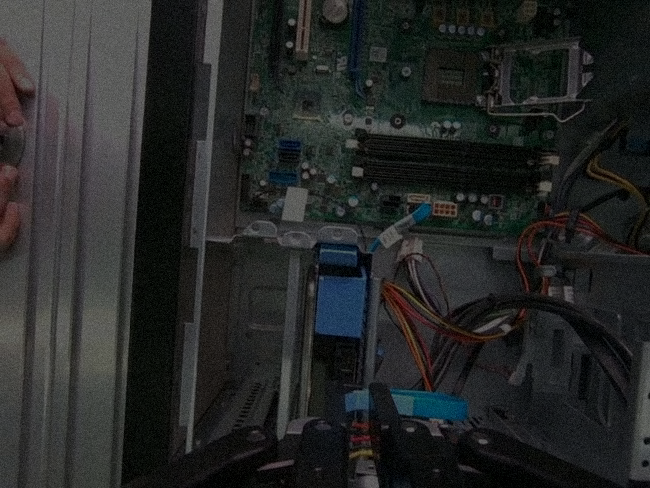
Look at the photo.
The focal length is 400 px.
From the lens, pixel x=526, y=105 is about 11.9 inches away.
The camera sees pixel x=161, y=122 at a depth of 6.3 inches.
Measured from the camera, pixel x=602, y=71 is 10.8 inches away.
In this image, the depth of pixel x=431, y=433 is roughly 4.2 inches.
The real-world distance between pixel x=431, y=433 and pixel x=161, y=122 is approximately 5.8 inches.
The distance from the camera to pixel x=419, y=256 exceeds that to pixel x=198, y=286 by 5.6 inches.
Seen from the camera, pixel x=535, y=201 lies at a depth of 12.4 inches.
